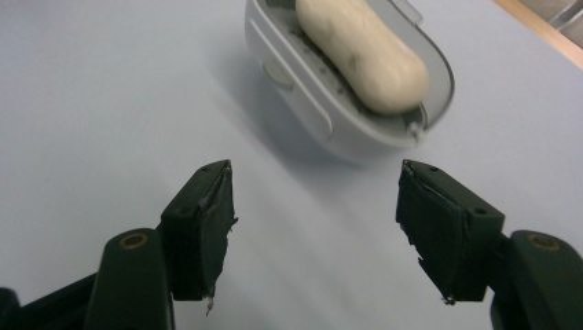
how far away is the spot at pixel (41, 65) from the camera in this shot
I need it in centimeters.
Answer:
19.5 cm
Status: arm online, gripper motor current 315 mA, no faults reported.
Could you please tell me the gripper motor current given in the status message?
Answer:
The gripper motor current is 315 mA.
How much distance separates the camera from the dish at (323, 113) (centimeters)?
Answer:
13.7 cm
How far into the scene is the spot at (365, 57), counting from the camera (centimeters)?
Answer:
13.2 cm
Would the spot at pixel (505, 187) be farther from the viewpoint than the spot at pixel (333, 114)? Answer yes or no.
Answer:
yes
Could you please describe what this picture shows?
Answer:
The picture shows a dark two-fingered gripper open over a pale surface, with a light grey container holding a cream-coloured, elongated object ahead of it.
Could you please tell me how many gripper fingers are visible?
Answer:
Two gripper fingers.
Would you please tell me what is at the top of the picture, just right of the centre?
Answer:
It is a light grey container with a cream-coloured, rounded, elongated object in it.
